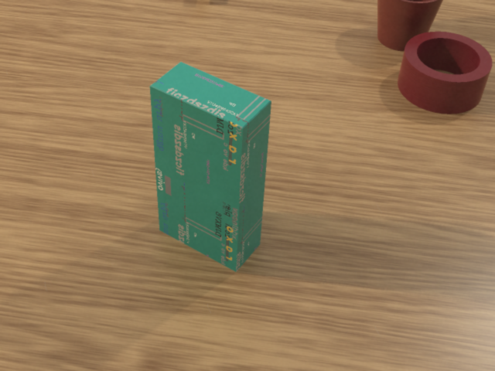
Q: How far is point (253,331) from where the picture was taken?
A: The photo places point (253,331) at a depth of 0.655 meters.
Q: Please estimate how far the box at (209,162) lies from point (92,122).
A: Between the box at (209,162) and point (92,122), the distance is 0.274 meters.
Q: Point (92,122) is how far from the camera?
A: The distance from the camera to point (92,122) comes out to 0.848 meters.
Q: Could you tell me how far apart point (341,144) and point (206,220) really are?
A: The straight-line distance between point (341,144) and point (206,220) is 0.230 meters.
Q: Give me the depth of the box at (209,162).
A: The camera sees the box at (209,162) at a depth of 0.623 meters.
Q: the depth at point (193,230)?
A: Along the camera's viewing axis, point (193,230) is 0.700 meters out.
